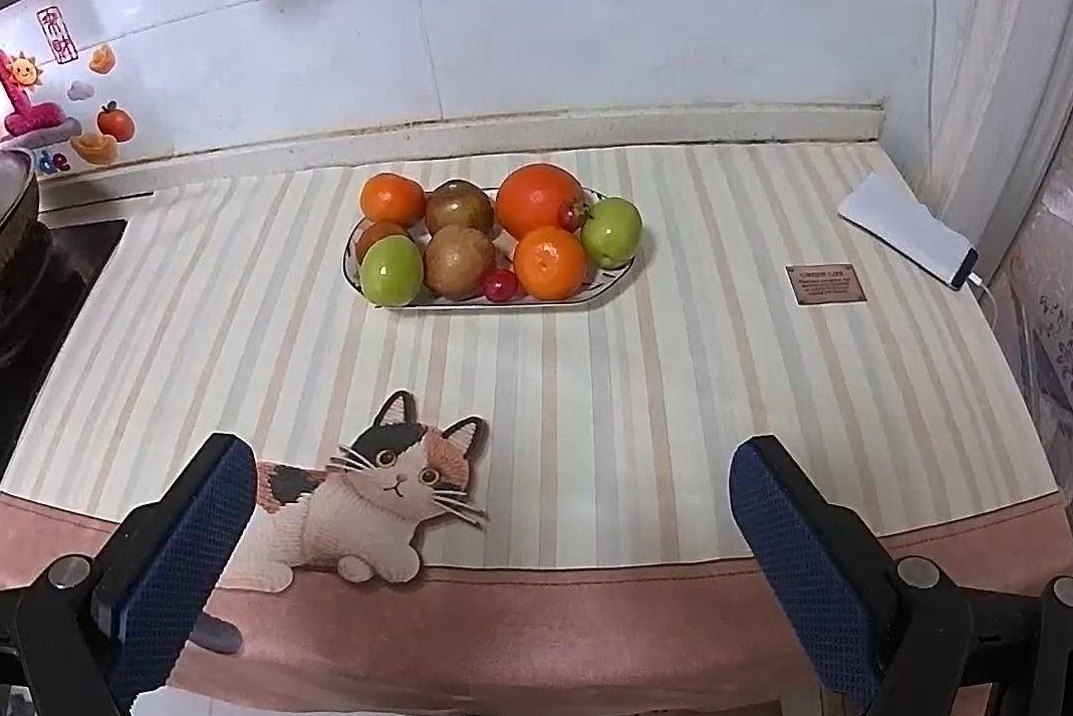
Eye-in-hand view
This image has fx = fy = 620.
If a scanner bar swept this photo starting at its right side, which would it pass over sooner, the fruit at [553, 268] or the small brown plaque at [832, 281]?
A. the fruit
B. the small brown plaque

B

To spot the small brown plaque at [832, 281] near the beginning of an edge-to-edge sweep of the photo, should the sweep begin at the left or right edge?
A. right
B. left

A

